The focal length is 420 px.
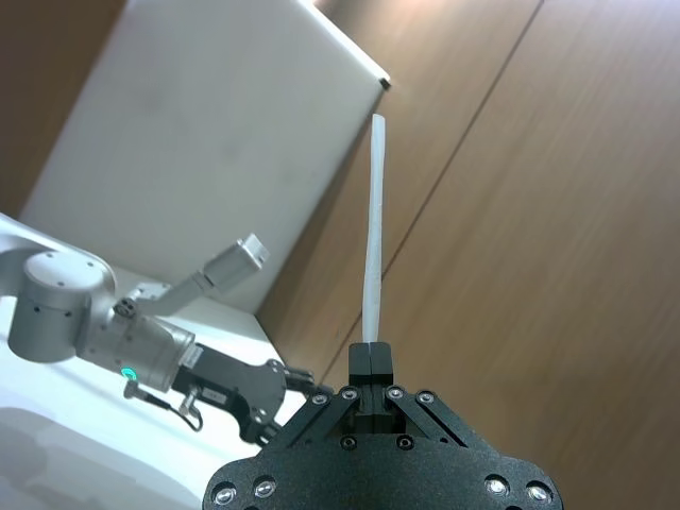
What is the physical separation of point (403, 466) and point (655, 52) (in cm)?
61.4

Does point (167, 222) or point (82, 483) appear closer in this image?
point (82, 483)

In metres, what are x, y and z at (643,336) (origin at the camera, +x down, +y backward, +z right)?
(0.081, -0.415, 0.303)

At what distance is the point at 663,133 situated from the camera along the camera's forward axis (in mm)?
464

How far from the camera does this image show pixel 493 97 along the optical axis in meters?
0.679

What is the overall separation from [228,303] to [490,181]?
0.624m

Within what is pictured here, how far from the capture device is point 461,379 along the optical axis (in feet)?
1.826

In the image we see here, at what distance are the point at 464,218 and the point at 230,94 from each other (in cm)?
51.5

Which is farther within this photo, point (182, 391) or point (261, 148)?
point (261, 148)

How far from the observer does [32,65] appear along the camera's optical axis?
0.654 meters

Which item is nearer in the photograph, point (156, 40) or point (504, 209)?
point (504, 209)

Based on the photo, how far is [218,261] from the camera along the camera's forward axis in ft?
1.082

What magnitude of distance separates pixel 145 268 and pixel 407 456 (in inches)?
33.67

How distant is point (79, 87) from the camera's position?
697mm

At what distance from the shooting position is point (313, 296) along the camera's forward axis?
2.836ft

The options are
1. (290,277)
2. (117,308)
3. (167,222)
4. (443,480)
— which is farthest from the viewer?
(290,277)

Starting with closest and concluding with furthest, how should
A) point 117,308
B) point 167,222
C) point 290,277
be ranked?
point 117,308 → point 167,222 → point 290,277

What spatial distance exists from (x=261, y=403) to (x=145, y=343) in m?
0.113

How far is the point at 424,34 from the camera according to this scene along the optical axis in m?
0.894

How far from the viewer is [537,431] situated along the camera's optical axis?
46.0 centimetres

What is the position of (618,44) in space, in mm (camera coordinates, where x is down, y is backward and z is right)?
(-276, -540, 362)

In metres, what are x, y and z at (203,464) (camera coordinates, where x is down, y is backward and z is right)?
(0.244, -0.483, -0.161)

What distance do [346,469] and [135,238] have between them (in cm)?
83.9
